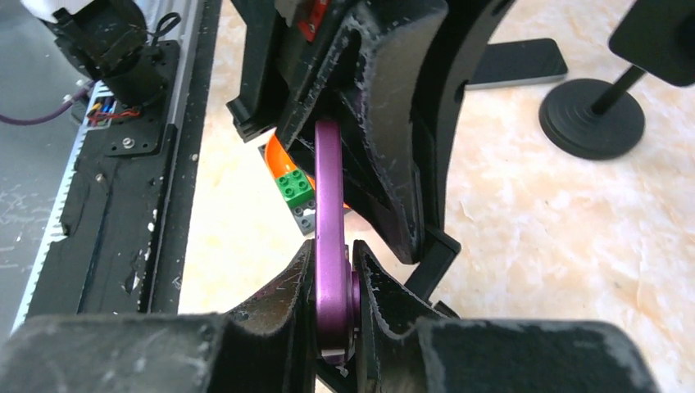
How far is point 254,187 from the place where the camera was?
41.5cm

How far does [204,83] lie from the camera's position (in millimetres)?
502

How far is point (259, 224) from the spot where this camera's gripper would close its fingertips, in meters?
0.264

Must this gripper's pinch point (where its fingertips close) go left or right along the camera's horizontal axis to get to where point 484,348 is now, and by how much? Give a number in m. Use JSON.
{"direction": "right", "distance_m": 0.016}

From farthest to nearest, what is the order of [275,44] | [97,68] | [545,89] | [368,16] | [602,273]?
[545,89]
[97,68]
[602,273]
[275,44]
[368,16]

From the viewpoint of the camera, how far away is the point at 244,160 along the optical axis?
432 mm

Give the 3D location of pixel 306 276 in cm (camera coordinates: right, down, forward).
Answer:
(-1.2, 2.2, 10.1)

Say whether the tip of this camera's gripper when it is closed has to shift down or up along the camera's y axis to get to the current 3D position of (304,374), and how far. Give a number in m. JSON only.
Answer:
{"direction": "down", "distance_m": 0.017}

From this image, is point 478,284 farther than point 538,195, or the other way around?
point 538,195

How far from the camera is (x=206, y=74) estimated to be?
51.0 cm

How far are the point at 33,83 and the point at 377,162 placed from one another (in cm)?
63.3

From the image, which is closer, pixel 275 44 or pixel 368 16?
pixel 368 16

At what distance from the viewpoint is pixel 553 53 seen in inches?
18.16

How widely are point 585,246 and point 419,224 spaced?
0.990ft

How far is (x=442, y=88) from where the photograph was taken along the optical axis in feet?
0.366

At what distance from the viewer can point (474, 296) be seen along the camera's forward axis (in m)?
0.346

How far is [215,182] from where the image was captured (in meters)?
0.422

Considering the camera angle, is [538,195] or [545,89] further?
[545,89]

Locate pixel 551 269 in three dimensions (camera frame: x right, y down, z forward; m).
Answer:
(0.204, 0.071, 0.352)

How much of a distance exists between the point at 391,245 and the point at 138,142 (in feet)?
1.340

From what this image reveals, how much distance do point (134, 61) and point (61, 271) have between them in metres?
0.252

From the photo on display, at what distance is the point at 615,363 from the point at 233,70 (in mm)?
540

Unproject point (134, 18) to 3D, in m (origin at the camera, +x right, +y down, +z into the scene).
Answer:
(-0.232, -0.197, 0.381)

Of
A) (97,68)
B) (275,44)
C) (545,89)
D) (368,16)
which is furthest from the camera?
(545,89)

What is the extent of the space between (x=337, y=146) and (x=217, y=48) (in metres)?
0.503

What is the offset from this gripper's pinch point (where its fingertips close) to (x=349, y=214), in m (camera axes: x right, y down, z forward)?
(0.006, -0.003, 0.244)

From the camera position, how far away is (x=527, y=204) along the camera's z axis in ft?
1.258
